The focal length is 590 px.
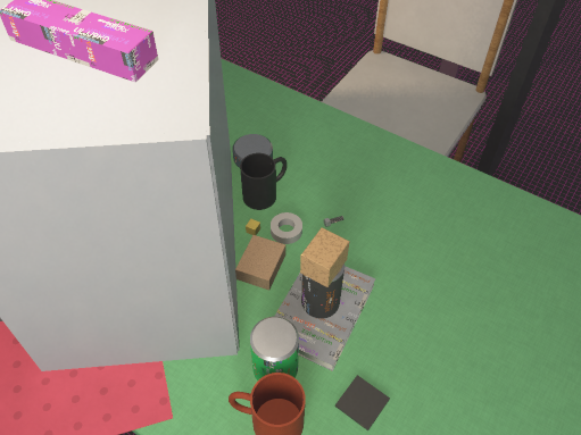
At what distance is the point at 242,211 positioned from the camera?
1172 millimetres

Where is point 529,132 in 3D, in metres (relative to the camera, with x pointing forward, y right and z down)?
(2.474, 1.002, -0.358)

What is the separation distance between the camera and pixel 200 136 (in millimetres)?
594

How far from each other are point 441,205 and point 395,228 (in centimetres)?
11.7

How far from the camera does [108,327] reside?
87.1 cm

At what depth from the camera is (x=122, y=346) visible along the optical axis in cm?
92.2

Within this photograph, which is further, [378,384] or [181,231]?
[378,384]

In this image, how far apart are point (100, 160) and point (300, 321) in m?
0.507

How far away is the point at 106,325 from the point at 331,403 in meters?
0.367

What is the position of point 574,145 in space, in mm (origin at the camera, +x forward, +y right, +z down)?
(2425, 1168, -294)

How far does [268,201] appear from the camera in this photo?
45.85 inches

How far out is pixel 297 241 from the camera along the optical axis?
3.701ft

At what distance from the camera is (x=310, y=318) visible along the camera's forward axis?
1.002 m

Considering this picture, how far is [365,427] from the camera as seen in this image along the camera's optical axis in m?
0.904

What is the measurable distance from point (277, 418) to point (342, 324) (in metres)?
0.188

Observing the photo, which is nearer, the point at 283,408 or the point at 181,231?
the point at 181,231
